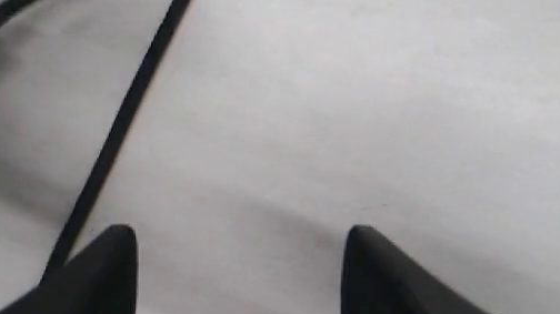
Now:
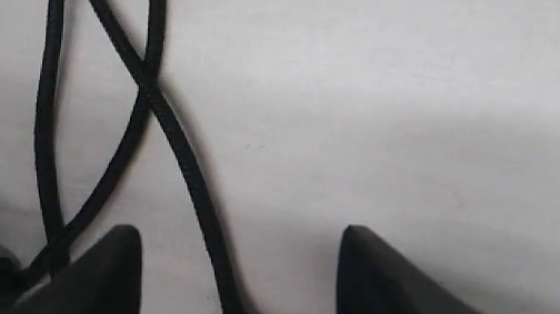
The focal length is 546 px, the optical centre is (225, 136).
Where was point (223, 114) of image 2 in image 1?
[480, 232]
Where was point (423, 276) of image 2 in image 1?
on the gripper
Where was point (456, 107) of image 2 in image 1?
out of view
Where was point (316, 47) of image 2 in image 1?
out of view
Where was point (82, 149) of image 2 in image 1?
[293, 228]
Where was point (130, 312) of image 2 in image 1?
on the gripper
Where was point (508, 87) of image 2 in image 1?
out of view
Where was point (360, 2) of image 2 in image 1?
out of view
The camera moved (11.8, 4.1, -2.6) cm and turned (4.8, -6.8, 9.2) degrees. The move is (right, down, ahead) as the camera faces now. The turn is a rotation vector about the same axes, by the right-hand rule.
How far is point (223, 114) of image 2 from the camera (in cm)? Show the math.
In image 1: (480, 232)
Lens distortion: small
Without the rotation = (480, 232) rotated by (-4.8, 6.8, -9.2) degrees = (586, 237)
Shift in x = 586 - 223 = 363 px
Pixels from centre = 586 - 225 = 361 px
Depth = (focal length * move right - pixels from centre * move ahead) / shift = (546 * 11.8 - 361 * (-2.6)) / 363 = (6442.8 - (-938.6)) / 363 = 7381.4 / 363 = 20.3 cm
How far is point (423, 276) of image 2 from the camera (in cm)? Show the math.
In image 1: it moves with the camera, so can't triangulate
Depth by eye: about 9.4 cm
